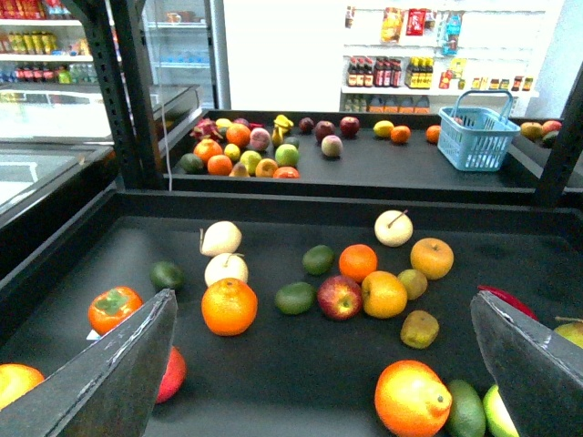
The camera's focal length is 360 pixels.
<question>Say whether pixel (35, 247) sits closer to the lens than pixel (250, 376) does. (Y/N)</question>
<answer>N</answer>
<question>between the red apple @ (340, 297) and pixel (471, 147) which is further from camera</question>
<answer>pixel (471, 147)</answer>
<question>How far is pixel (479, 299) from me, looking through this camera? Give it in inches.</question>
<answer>approx. 3.8 inches</answer>
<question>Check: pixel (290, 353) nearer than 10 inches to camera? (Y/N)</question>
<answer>N</answer>
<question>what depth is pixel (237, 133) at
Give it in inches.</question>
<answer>approx. 63.3 inches</answer>
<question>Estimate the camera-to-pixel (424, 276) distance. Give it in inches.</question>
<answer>approx. 29.3 inches</answer>
